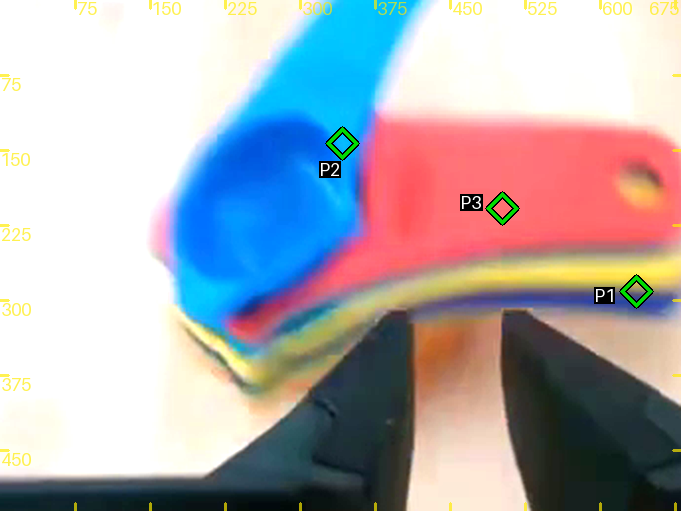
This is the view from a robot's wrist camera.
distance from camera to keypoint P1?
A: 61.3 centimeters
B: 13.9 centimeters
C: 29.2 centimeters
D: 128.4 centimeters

B: 13.9 centimeters

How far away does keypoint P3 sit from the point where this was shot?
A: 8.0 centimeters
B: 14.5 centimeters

B: 14.5 centimeters

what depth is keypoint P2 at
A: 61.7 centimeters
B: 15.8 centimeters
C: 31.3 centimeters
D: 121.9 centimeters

B: 15.8 centimeters

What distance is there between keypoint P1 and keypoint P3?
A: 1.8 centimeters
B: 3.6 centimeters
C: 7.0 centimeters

B: 3.6 centimeters

